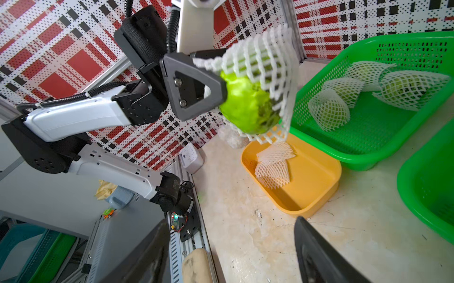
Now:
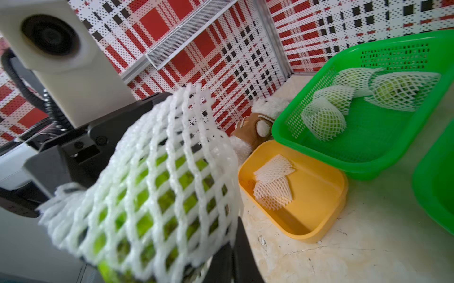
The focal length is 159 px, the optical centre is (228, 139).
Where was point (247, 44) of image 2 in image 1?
[262, 23]
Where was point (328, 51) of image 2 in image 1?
[345, 39]
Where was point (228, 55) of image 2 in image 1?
[242, 34]
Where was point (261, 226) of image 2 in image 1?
[258, 201]
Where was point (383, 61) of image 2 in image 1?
[399, 57]
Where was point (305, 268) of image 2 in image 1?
[293, 238]
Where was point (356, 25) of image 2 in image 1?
[378, 14]
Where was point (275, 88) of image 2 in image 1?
hidden
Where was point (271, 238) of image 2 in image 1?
[266, 211]
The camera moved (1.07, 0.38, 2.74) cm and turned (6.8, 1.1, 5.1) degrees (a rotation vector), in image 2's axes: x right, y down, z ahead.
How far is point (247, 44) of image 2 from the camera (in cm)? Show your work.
Match in image 1: (262, 23)
Lens distortion: small, but non-square pixels can throw off triangulation
Depth ≈ 71.4 cm
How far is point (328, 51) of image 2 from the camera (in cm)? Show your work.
Match in image 1: (345, 39)
Lens distortion: small, but non-square pixels can throw off triangulation
Depth ≈ 60.8 cm
